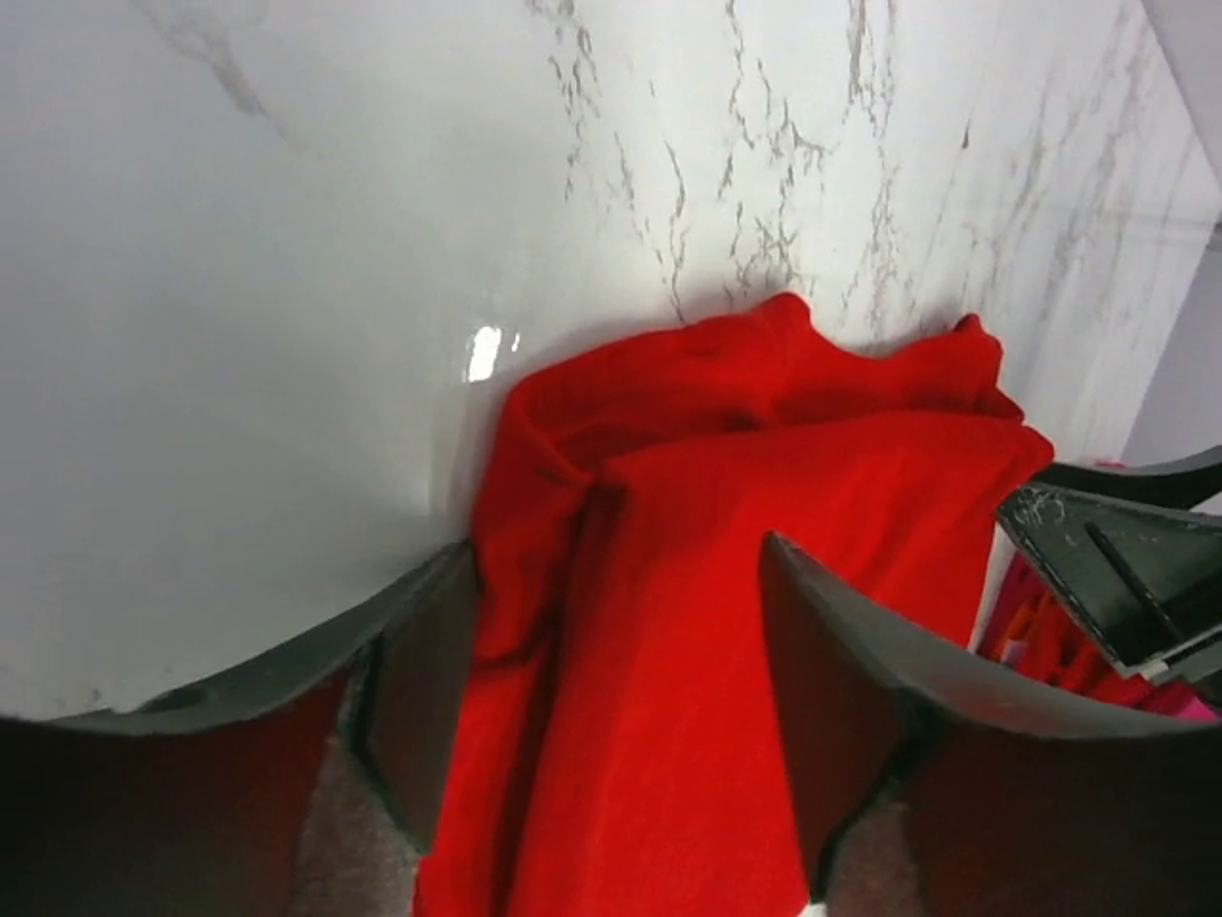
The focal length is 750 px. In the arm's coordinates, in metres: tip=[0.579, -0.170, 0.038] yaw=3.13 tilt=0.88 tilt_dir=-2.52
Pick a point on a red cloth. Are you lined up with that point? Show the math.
Red cloth: pixel (617, 788)
Where the gripper would land, going straight down: (613, 555)
Offset right in the image ~ 0.000 m
Offset up in the image ~ -0.061 m
Image right, in the arm's axes = (cos(yaw), sin(yaw)) = (cos(3.13), sin(3.13)) = (-1.000, 0.012)
Image up, in the arm's axes = (-sin(yaw), cos(yaw)) = (-0.012, -1.000)
Move = offset right * image right + offset up * image up = 0.000 * (-1.000, 0.012) + (-0.061) * (-0.012, -1.000) = (0.001, 0.061) m
Goal = tip + move = (0.579, -0.170) + (0.001, 0.061) = (0.580, -0.109) m
Length of the move = sqrt(0.001**2 + 0.061**2) = 0.061 m
Lined up (within 0.02 m)? 0.061 >= 0.02, so no
